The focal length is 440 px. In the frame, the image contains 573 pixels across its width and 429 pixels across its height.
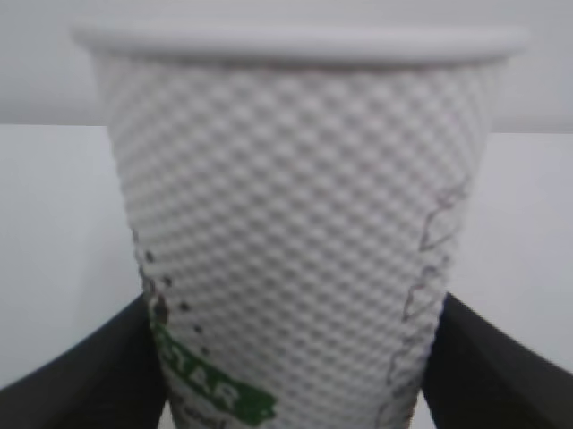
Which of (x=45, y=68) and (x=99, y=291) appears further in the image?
(x=45, y=68)

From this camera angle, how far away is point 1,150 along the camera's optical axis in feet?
0.734

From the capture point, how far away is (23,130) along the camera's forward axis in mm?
241

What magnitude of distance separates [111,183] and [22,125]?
7.1cm

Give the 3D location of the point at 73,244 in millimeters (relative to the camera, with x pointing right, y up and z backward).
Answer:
(-88, -19, -184)

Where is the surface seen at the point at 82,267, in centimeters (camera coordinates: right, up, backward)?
(-8.1, -2.7, -17.6)

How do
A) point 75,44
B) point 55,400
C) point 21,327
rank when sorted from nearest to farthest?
point 55,400 → point 21,327 → point 75,44

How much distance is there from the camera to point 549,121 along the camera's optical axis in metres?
0.349

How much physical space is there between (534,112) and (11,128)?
0.353 meters

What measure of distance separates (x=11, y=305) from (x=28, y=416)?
116 millimetres

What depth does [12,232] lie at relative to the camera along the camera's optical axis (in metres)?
0.184

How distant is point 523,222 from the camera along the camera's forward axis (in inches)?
9.71

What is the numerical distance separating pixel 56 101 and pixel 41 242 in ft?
0.393

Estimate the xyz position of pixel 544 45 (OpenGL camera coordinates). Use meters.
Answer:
(0.175, 0.105, -0.301)

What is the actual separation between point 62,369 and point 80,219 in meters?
0.136

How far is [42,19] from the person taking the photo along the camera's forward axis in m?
0.237

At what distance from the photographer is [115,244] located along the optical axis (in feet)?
0.617

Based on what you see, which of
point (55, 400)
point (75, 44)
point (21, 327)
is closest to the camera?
point (55, 400)

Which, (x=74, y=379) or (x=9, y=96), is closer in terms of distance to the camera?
(x=74, y=379)

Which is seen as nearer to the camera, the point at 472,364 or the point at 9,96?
the point at 472,364

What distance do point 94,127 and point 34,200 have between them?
0.067 m

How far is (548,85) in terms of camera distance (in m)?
0.324

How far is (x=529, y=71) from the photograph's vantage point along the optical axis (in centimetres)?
31.3
